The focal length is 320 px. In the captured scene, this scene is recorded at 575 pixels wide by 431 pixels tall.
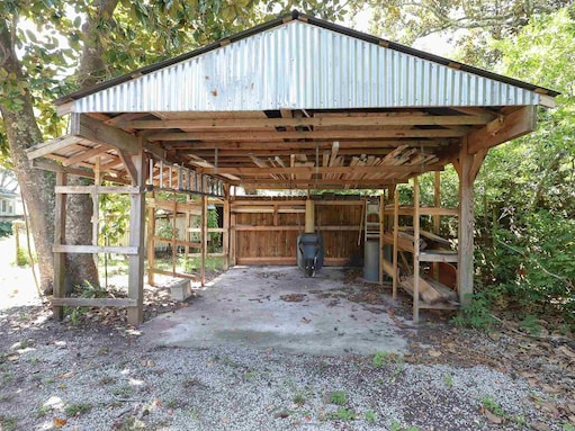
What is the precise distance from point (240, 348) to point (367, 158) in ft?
12.4

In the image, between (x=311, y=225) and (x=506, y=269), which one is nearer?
(x=506, y=269)

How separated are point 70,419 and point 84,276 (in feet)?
10.7

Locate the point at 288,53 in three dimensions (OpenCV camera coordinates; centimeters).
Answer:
(1, -158, 309)

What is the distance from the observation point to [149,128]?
4184mm

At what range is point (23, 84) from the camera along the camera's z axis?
4258 mm

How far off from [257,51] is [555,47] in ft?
14.6

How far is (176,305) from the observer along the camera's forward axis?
5234mm

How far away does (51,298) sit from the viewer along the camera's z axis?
481cm

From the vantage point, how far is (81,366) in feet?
10.5

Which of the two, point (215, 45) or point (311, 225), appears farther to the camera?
point (311, 225)

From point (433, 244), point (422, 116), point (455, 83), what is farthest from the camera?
point (433, 244)

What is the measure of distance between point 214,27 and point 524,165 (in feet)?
17.6

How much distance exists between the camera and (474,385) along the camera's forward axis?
2753mm

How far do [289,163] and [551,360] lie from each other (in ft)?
16.6

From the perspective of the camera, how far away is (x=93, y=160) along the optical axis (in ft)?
15.9

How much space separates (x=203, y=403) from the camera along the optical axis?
2.55 m

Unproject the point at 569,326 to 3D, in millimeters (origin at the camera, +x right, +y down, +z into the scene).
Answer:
(3401, 1336, 3797)

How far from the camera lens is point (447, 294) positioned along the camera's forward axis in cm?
431

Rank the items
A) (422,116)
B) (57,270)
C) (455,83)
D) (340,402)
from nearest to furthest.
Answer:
(340,402)
(455,83)
(422,116)
(57,270)

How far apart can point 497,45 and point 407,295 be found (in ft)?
15.5

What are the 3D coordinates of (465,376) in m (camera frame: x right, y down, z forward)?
(1.61, 1.46, 2.90)

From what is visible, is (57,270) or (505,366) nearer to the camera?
(505,366)
